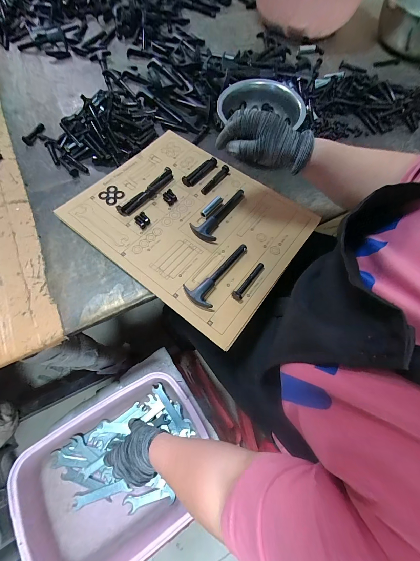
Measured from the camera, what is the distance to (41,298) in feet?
1.21

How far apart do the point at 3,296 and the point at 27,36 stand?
2.668 ft

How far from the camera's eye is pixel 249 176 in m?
0.49

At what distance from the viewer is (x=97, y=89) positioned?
57.7 cm

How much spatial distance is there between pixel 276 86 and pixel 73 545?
3.160 ft

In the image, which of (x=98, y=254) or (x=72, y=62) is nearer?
(x=98, y=254)

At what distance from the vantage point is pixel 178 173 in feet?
1.57

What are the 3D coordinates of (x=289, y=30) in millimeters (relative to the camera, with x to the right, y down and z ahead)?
(231, -722, 679)

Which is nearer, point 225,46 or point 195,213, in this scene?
point 195,213

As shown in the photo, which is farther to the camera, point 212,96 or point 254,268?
point 212,96

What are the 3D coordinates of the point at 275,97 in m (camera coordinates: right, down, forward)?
(0.146, -0.406, 0.522)

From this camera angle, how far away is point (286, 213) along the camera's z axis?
1.461ft

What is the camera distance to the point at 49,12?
2.368 ft

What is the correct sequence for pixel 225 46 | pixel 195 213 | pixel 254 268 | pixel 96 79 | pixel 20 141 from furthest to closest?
pixel 225 46, pixel 96 79, pixel 20 141, pixel 195 213, pixel 254 268

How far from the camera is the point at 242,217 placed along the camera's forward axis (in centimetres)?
43.7

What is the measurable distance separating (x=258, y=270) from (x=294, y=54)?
72.6 cm

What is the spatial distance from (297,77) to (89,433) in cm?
97.6

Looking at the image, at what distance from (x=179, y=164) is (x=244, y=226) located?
7.96 inches

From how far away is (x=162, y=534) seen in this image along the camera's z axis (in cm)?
38.2

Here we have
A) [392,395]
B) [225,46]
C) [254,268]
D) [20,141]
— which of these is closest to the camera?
[392,395]

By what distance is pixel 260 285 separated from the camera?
379 millimetres

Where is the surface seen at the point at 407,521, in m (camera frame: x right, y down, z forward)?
(0.087, 0.105, 0.103)

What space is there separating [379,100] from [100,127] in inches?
26.31
